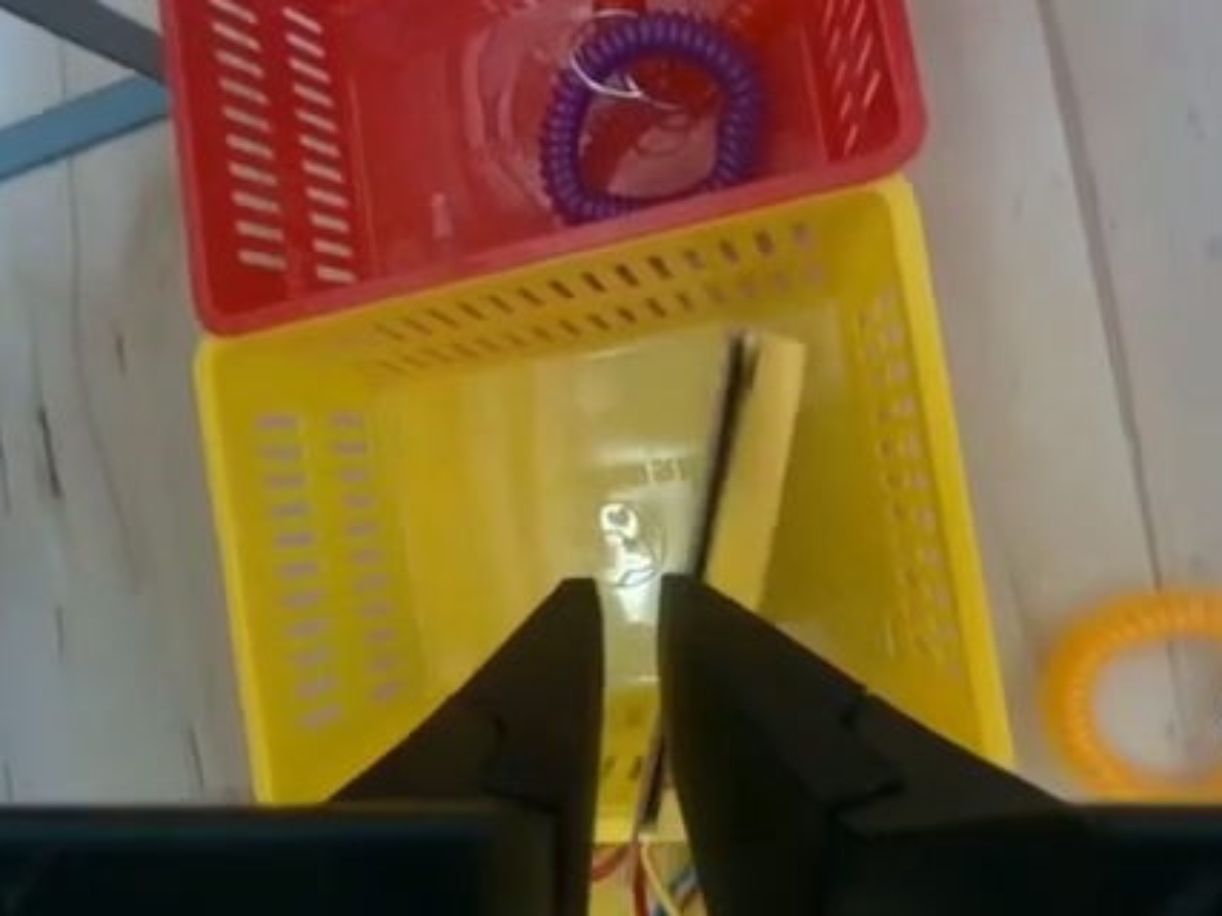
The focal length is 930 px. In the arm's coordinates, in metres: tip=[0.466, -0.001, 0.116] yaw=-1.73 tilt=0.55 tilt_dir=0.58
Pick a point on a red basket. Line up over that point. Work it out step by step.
Red basket: at (276, 147)
Where the gripper would land: (790, 559)
Gap right in the image ≈ -0.119 m
Gap up in the image ≈ 0.102 m
Image right, in the arm's axes = (cos(yaw), sin(yaw)) = (cos(-1.73), sin(-1.73)) = (-0.159, -0.987)
Image up, in the arm's axes = (-sin(yaw), cos(yaw)) = (0.987, -0.159)
Move = gap right * image right + gap up * image up = -0.119 * (-0.159, -0.987) + 0.102 * (0.987, -0.159) = (0.120, 0.101) m
New position = tip + move = (0.466, -0.001) + (0.120, 0.101) = (0.586, 0.100) m
Length of the move = sqrt(0.120^2 + 0.101^2) = 0.157 m
Lined up to begin with (within 0.02 m)? 0.157 >= 0.02, so no
